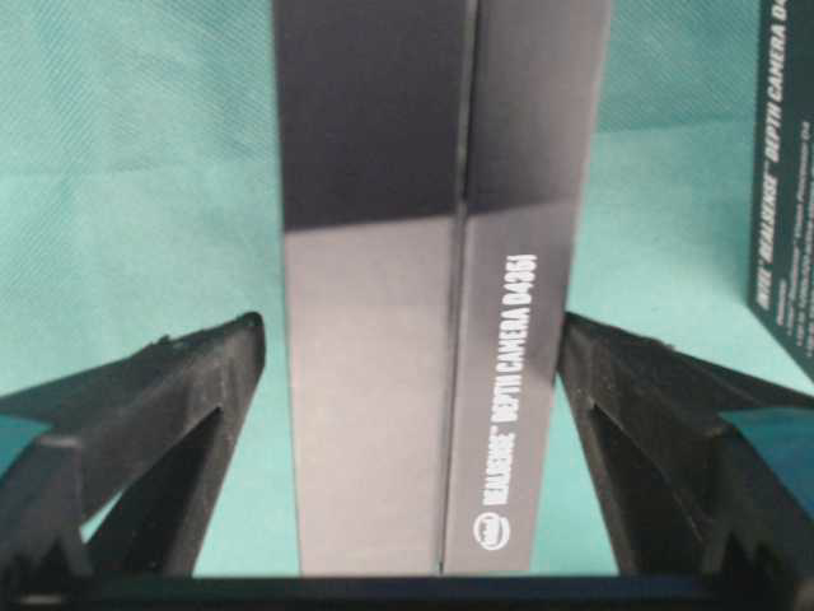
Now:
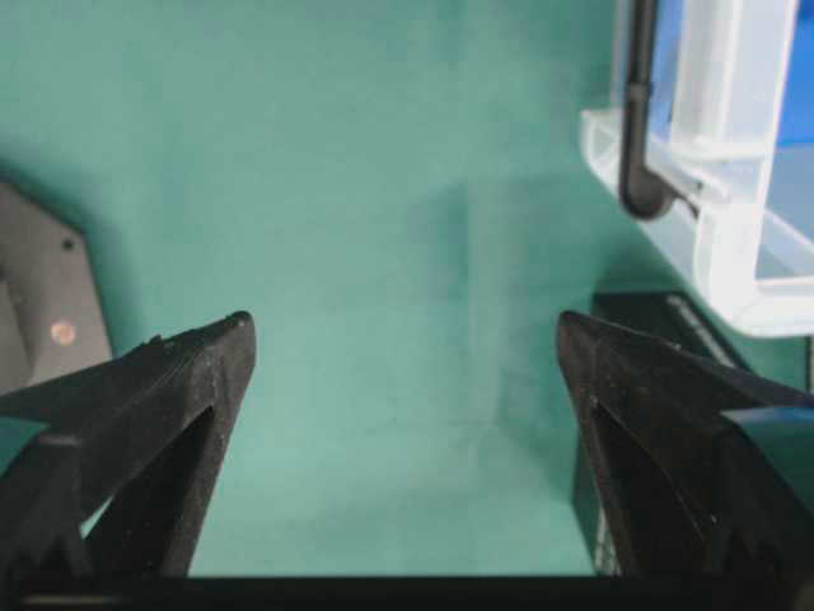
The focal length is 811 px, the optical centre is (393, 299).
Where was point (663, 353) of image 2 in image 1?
on the gripper
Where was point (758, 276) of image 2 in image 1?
out of view
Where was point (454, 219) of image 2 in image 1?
out of view
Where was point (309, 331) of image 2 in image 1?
out of view
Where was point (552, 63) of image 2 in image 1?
out of view
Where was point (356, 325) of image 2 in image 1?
out of view
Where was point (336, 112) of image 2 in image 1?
out of view
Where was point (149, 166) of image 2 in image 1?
out of view
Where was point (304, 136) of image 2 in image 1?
out of view
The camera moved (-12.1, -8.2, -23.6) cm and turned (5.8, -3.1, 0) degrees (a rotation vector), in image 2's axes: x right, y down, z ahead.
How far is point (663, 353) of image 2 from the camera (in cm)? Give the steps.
In image 1: it moves with the camera, so can't triangulate
Depth ≈ 13.3 cm
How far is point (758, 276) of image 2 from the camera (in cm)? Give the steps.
In image 1: out of view, so can't triangulate
Depth ≈ 28.2 cm
